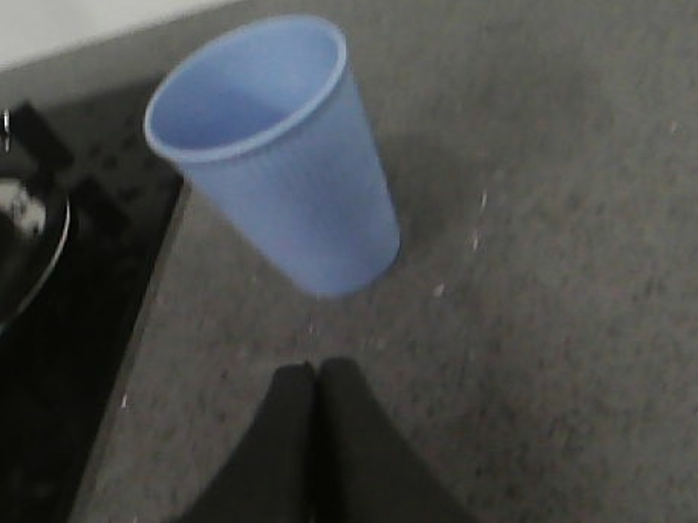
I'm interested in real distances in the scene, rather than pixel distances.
the spot at [271, 432]–the spot at [562, 2] distance ... 39.5 centimetres.
sensor-to-spot at [260, 445] distance ... 8.5 centimetres.
sensor-to-spot at [51, 37] distance ... 62.8 centimetres.
true distance the spot at [51, 37] to the spot at [260, 445] ... 63.3 centimetres.
depth to the spot at [120, 461] ... 31.9 centimetres.
